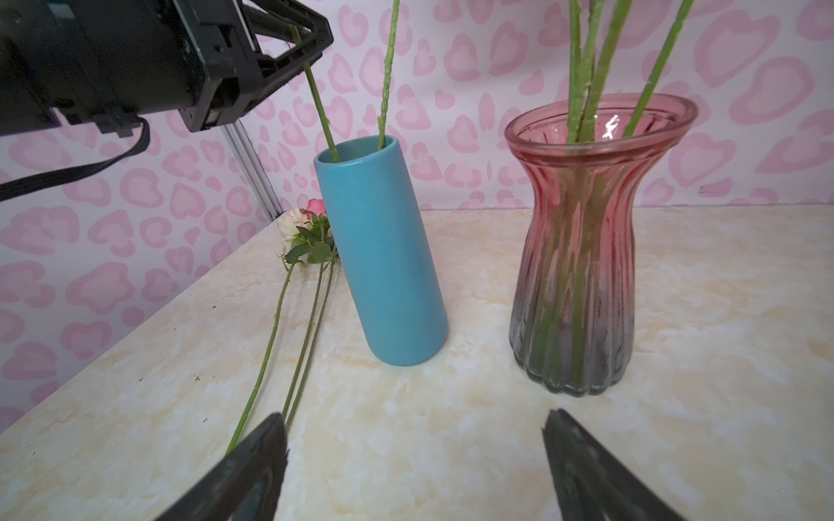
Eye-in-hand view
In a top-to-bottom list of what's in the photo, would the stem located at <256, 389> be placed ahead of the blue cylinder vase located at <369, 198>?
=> no
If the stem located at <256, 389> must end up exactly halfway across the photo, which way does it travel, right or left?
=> right
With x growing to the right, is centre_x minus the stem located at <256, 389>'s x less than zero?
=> no
